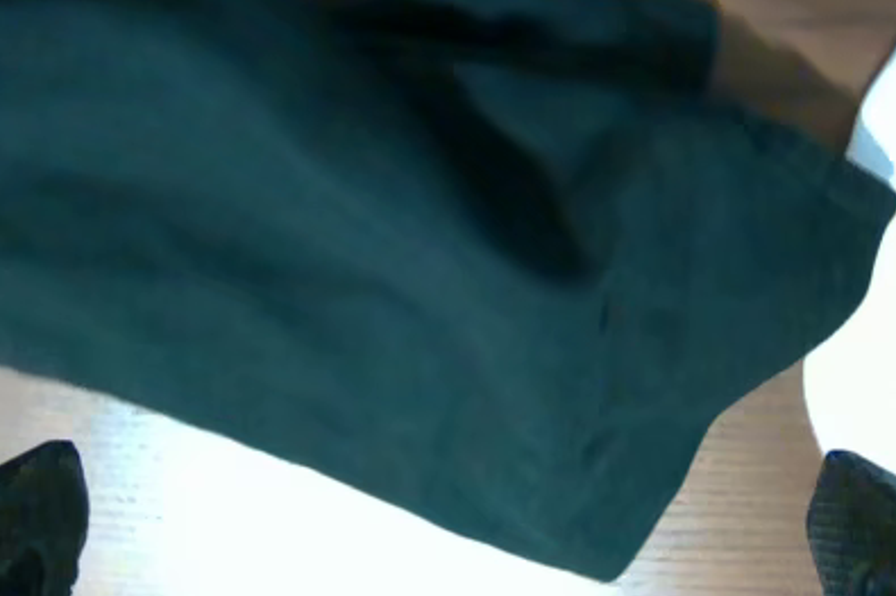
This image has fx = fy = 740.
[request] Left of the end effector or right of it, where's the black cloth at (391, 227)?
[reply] left
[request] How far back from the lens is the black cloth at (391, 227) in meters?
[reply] about 0.155 m
